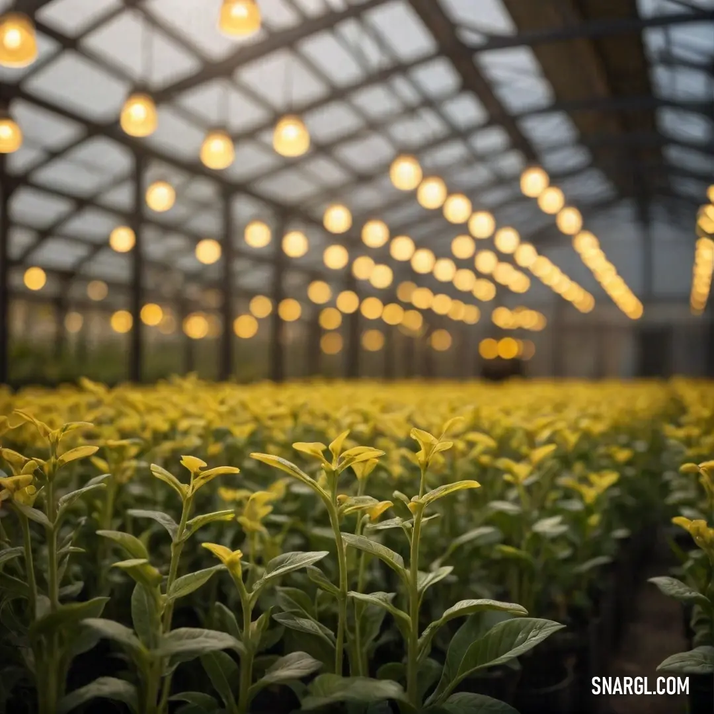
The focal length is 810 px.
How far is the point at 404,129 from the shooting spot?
13.9 m

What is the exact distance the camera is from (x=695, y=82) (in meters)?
12.2

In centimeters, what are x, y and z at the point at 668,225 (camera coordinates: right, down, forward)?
(1072, -454, 2769)

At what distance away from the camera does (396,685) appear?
110 centimetres

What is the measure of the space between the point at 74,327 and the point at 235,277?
254 inches

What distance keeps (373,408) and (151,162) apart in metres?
9.71

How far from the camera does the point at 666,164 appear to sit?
17719 mm

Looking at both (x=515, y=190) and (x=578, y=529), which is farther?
(x=515, y=190)

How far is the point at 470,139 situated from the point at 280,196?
377cm

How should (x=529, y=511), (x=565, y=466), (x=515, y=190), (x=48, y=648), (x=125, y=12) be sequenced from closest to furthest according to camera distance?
(x=48, y=648), (x=529, y=511), (x=565, y=466), (x=125, y=12), (x=515, y=190)

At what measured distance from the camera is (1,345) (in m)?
8.56

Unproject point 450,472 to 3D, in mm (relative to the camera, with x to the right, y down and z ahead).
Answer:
(259, 320, 2232)

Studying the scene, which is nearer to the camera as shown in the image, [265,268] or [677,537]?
[677,537]

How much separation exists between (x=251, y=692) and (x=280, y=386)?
540cm

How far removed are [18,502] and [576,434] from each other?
1.75m

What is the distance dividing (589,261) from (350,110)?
680 centimetres

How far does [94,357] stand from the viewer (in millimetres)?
10672

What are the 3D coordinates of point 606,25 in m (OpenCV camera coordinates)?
(2.64, -3.50, 8.51)

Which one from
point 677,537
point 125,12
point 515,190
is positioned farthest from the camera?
point 515,190

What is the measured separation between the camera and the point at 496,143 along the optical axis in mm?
15930

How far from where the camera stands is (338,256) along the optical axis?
36.1ft

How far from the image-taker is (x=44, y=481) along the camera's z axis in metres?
1.49

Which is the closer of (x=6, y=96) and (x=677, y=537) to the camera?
(x=677, y=537)
